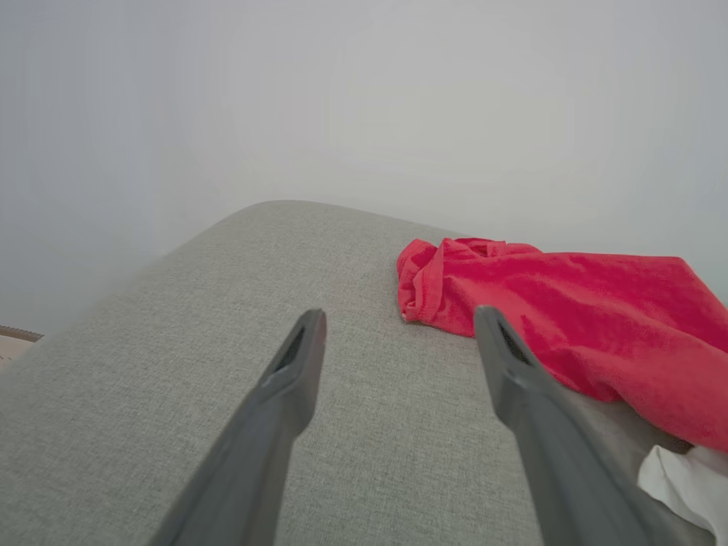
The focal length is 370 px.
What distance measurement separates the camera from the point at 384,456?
0.712ft

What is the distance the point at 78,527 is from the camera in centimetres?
19.0

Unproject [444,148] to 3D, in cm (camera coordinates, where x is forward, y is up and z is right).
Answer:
(56.5, 19.5, 12.5)

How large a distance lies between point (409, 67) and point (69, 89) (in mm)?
543

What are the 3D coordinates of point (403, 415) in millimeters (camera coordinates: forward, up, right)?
(237, -90, 25)

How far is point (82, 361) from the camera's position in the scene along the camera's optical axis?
0.265m

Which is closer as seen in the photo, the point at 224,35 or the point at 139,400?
the point at 139,400

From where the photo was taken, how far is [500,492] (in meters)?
0.203

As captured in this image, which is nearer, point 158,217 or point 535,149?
point 535,149

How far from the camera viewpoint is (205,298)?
322mm

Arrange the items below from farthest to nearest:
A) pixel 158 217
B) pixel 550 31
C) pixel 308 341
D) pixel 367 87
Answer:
pixel 158 217 > pixel 367 87 > pixel 550 31 > pixel 308 341

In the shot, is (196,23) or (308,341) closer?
(308,341)

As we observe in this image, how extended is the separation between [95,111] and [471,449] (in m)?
0.780

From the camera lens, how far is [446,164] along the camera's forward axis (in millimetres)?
577

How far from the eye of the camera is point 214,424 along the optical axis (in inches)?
9.05

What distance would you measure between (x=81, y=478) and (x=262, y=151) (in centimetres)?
53.8

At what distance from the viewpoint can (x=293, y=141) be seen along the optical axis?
24.41 inches

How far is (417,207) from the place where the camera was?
2.049ft

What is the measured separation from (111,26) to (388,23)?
1.449 ft

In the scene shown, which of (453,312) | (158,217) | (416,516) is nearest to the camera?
(416,516)

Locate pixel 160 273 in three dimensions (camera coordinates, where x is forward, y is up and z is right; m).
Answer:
(0.355, 0.000, -0.184)

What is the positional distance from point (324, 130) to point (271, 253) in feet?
0.974

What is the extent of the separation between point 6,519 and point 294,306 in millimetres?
198
